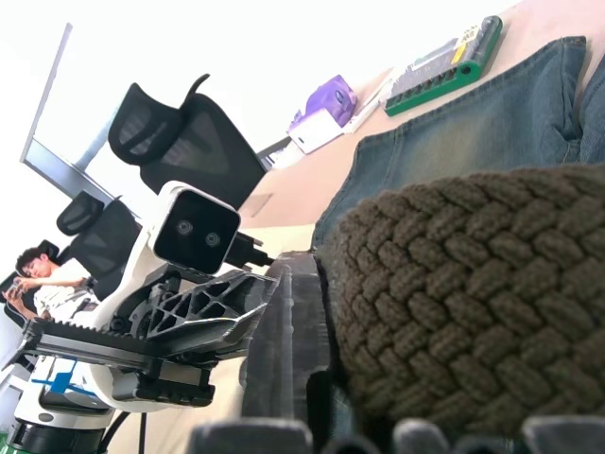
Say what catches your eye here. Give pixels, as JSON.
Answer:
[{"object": "person", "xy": [43, 274]}]

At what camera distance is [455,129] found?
404mm

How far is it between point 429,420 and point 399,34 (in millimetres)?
841

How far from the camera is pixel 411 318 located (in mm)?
66

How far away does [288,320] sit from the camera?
0.258ft

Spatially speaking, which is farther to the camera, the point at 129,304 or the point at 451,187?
the point at 129,304

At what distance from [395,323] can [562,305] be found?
0.087ft

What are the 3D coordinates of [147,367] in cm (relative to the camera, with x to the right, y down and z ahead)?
(-6.4, 5.9, 15.2)

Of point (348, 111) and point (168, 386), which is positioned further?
point (348, 111)

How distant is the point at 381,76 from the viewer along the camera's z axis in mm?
699

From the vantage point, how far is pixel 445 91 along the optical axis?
474mm

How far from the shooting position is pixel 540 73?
347 mm

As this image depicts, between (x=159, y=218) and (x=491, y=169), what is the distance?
0.27 metres

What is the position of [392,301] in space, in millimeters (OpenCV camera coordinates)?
(17, 14, 70)

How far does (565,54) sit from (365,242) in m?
0.37

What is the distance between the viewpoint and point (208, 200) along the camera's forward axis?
206 millimetres

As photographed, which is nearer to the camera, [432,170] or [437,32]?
[432,170]

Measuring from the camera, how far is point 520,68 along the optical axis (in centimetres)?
37.4
